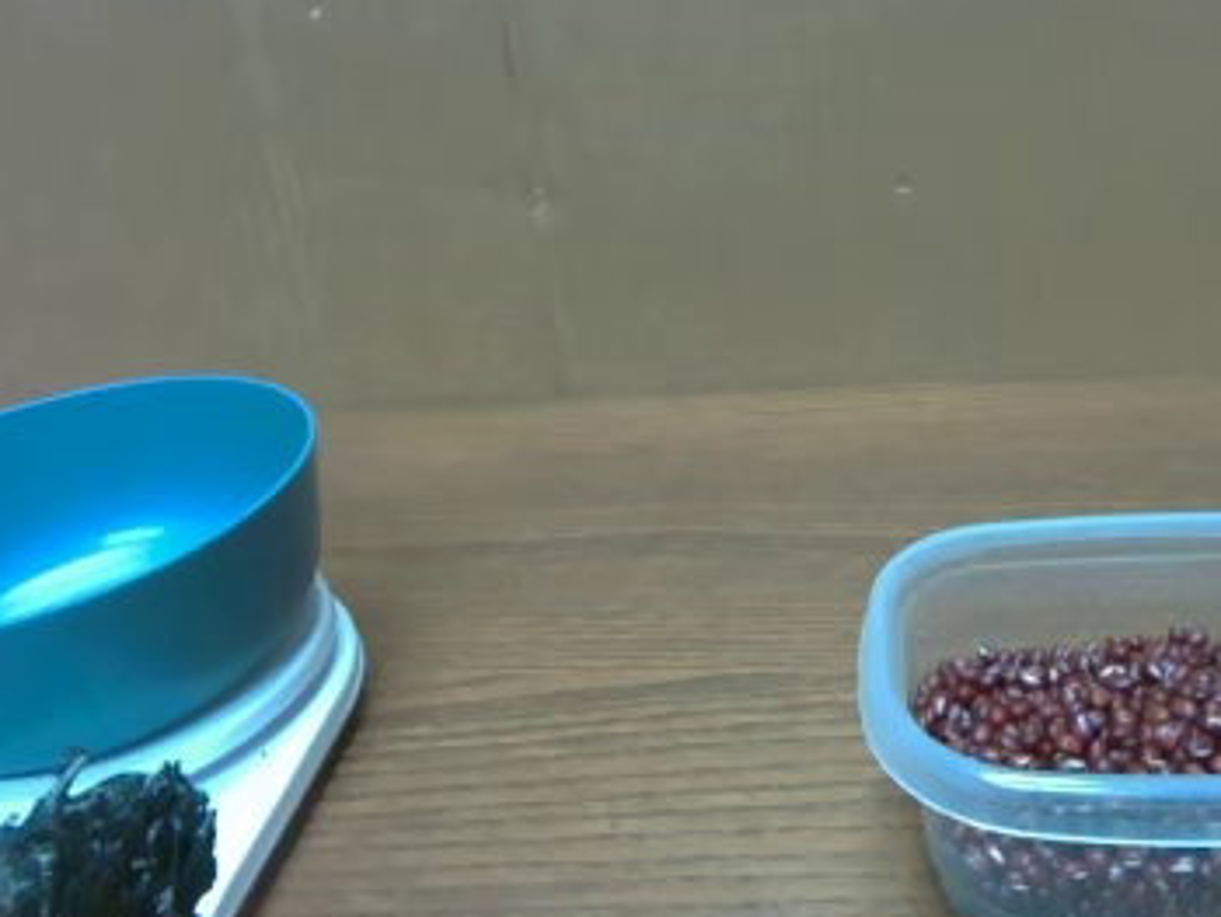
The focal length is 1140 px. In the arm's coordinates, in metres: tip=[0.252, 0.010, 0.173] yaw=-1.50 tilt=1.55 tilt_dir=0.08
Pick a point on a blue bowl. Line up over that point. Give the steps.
Blue bowl: at (47, 657)
Spot straight below the gripper: below the image
Gap right in the image ≈ -0.201 m
Gap up in the image ≈ 0.169 m
Image right, in the arm's axes = (cos(yaw), sin(yaw)) = (cos(-1.50), sin(-1.50)) = (0.071, -0.997)
Image up, in the arm's axes = (-sin(yaw), cos(yaw)) = (0.997, 0.071)
Move = gap right × image right + gap up × image up = -0.201 × (0.071, -0.997) + 0.169 × (0.997, 0.071) = (0.154, 0.212) m
Goal = tip + move = (0.252, 0.010) + (0.154, 0.212) = (0.406, 0.222) m
Length of the move = √(0.154² + 0.212²) = 0.262 m
Lined up before the move (within 0.02 m)? 0.262 ≥ 0.02, so no
